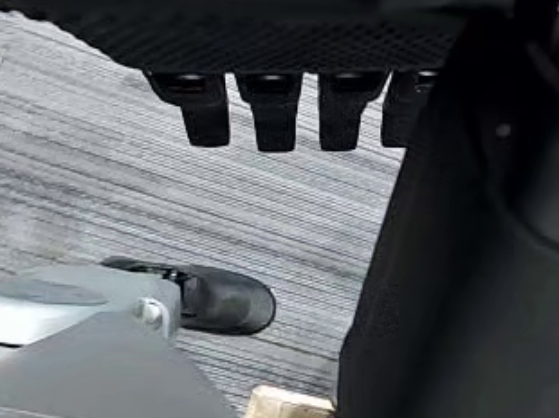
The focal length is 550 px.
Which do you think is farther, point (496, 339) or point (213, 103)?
point (213, 103)

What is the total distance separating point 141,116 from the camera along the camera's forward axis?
0.634 meters

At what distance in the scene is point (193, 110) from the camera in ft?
0.501

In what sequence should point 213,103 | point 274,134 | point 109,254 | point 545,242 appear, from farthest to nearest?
1. point 109,254
2. point 274,134
3. point 213,103
4. point 545,242

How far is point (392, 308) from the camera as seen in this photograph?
5.9 centimetres

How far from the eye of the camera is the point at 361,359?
0.215 feet

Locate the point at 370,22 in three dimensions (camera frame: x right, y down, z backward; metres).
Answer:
(0.011, -0.023, -0.067)

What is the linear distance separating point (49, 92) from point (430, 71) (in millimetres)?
615

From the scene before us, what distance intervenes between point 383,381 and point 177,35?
0.052 metres

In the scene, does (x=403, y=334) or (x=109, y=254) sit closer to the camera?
(x=403, y=334)

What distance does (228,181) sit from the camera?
0.636 m

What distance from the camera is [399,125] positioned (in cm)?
14.4

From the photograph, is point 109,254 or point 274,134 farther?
point 109,254

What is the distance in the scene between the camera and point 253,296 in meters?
0.598

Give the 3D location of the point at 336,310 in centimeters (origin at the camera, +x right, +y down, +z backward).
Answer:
(6.7, 11.8, -63.1)

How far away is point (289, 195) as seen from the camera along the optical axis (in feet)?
2.112

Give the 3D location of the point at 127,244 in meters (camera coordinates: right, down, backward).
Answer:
(-0.165, 0.039, -0.611)

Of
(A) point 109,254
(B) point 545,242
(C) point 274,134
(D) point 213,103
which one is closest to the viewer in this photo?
(B) point 545,242

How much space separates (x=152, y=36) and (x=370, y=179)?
0.600 meters

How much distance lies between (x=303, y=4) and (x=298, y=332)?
58.4cm

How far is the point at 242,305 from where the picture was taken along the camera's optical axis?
1.928ft

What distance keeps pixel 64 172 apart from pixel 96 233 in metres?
0.076

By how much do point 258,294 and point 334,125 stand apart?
44.9 centimetres
